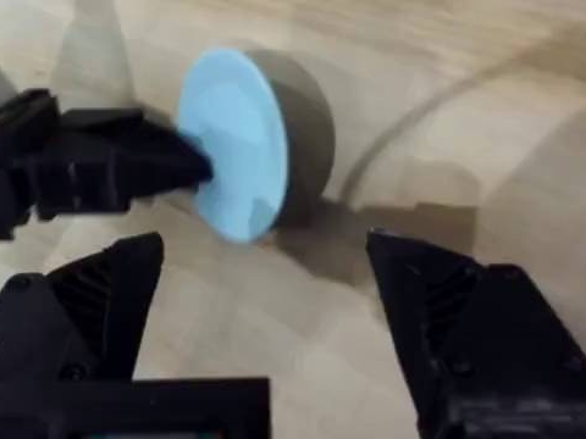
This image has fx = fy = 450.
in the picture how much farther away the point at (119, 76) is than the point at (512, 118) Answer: 98 mm
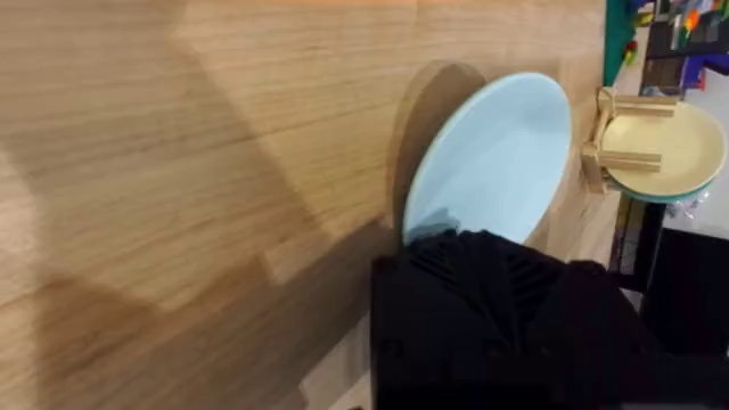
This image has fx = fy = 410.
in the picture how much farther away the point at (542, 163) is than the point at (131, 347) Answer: 108 mm
